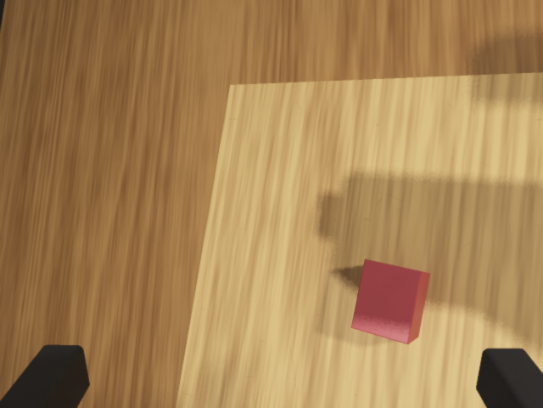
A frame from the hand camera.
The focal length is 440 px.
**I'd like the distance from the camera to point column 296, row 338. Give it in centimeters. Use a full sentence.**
In camera coordinates, point column 296, row 338 has a depth of 33.7 cm.

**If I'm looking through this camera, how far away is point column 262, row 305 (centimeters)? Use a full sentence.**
Point column 262, row 305 appears at a camera distance of 35.4 cm.

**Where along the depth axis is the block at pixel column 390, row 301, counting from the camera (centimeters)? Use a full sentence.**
From the viewpoint of this photo, the block at pixel column 390, row 301 is 26.7 cm away.

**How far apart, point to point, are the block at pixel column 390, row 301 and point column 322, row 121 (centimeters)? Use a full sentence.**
The distance from the block at pixel column 390, row 301 to point column 322, row 121 is 15.6 cm.

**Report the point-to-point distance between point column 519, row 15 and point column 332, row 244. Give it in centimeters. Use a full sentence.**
distance from point column 519, row 15 to point column 332, row 244 is roughly 20.6 cm

